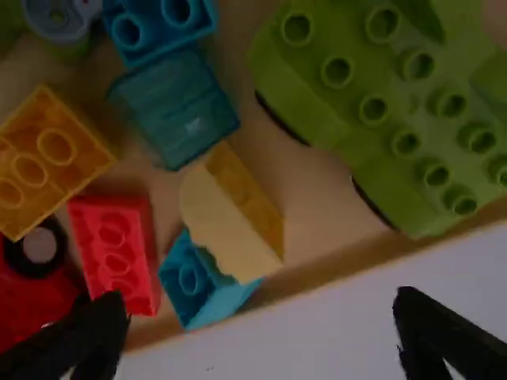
Sliding the red block seen at (112, 226) toward the small blue block seen at (204, 296)? Push it right or left, as the camera sees it?
Answer:
right
If a scanner moves across this frame right to left, which of the orange block seen at (53, 154) or the small blue block seen at (204, 296) gets scanned earlier?
Answer:
the small blue block
To slide the pale yellow block seen at (231, 219) away from the red block seen at (112, 226), which way should I push it, left or right, from the camera's view?
Answer:
right
